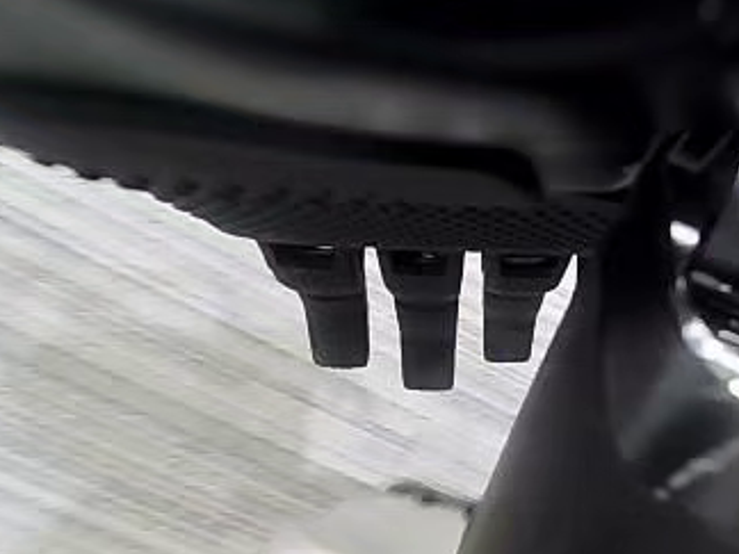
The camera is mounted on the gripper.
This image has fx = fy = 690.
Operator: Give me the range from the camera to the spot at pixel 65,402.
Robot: 56.9 centimetres
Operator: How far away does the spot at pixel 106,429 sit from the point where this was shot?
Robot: 56.6 centimetres
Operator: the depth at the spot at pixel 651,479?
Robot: 6.7 centimetres
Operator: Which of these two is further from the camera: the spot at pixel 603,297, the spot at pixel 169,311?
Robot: The spot at pixel 169,311
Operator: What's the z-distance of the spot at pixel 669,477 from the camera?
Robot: 6.6 centimetres
